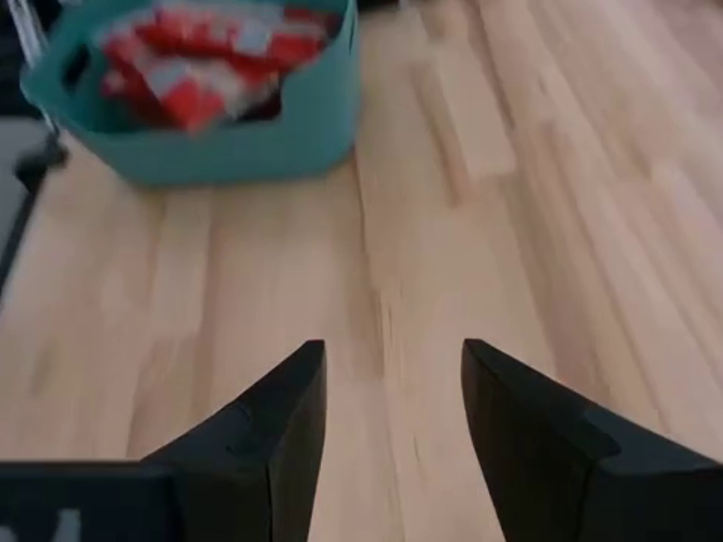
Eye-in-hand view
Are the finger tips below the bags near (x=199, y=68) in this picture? yes
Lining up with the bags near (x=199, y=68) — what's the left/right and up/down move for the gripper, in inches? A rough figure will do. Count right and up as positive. [-5, 3]
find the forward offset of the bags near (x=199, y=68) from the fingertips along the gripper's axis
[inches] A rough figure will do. 13
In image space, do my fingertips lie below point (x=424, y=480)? no
